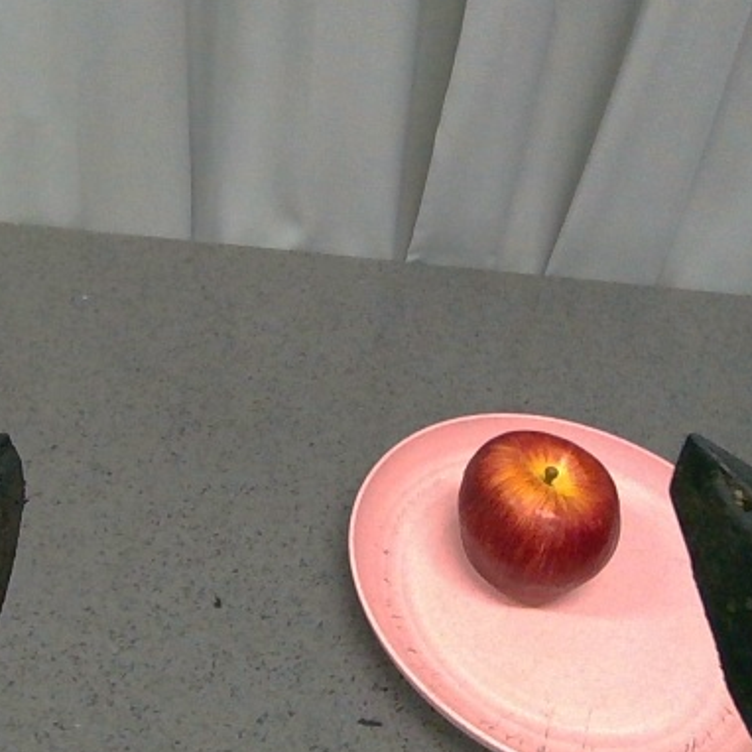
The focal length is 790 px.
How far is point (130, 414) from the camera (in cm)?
53.0
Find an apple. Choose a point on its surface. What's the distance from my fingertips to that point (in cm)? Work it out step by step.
Where the fingertips would meet: at (348, 459), depth ≈ 10.2 cm
Apple: at (536, 516), depth ≈ 37.3 cm
Forward = object depth − fingertip depth = 37.3 − 10.2 = 27.1 cm
Right of the fingertips ≈ 11.7 cm
Down from the fingertips ≈ 7.7 cm
Total distance = √(forward² + right² + down²) = √(27.1² + 11.7² + 7.7²) = 30.5 cm
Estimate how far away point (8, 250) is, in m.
0.703
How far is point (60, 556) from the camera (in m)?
0.429
